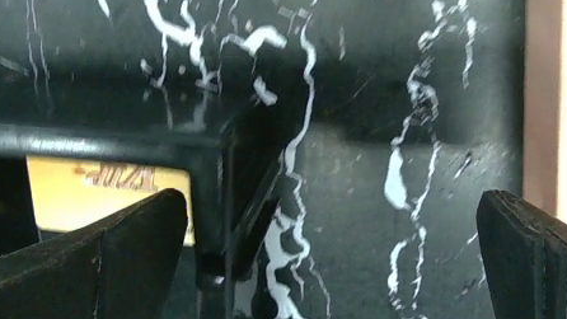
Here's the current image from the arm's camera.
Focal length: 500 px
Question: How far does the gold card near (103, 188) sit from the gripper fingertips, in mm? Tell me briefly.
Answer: About 99mm straight-line.

